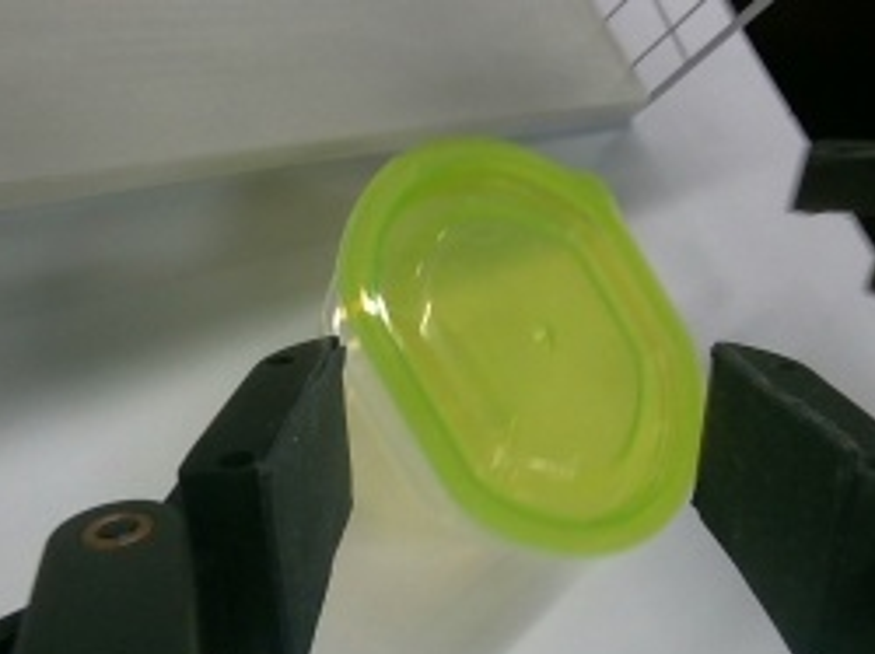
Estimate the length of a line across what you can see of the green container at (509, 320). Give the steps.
True span ≈ 9.8 cm
Edges: (412, 150), (632, 540)
Span in pixels = sqrt((632 - 412)^2 + (540 - 150)^2) = 448 px
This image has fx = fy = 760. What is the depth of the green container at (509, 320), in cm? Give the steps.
Depth = focal length * true span / span in pixels = 760 * 9.8 / 448 = 16.6 cm
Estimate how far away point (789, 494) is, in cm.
8.9
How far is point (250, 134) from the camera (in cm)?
20.2
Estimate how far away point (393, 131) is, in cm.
23.7
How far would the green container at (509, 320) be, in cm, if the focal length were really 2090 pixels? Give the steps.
Depth = focal length * true span / span in pixels = 2090 * 9.8 / 448 = 45.7 cm
